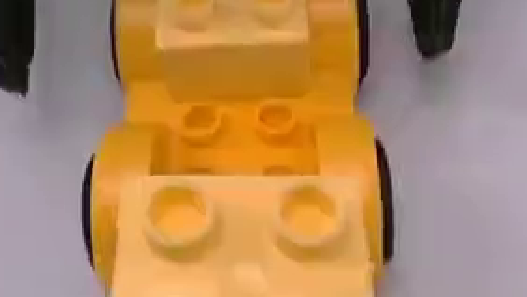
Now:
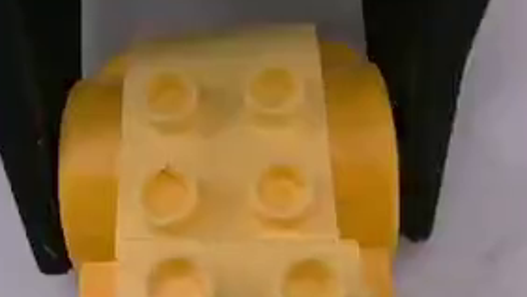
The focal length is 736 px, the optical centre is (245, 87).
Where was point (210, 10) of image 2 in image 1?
out of view
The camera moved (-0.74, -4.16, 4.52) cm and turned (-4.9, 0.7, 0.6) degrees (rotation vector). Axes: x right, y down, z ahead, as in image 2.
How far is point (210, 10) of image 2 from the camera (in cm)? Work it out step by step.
Same point in image 1: out of view, so can't triangulate
Estimated depth ≈ 17.2 cm
